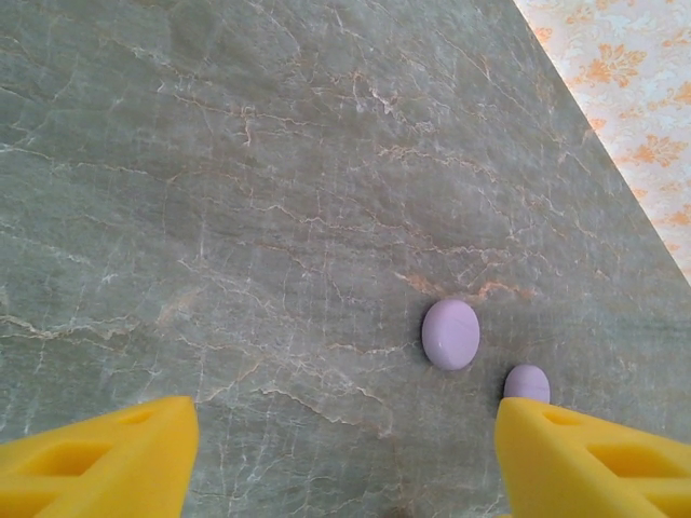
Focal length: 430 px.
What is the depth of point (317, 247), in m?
0.251
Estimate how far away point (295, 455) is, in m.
0.233
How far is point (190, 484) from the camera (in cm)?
19.8
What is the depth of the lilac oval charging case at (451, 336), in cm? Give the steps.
Physical size ~ 4.8 cm
Edges: (451, 299), (451, 369)
Size in pixels = 369 - 299 = 70 px
Distance = focal length * physical size / size in pixels = 430 * 4.8 / 70 = 29.5 cm
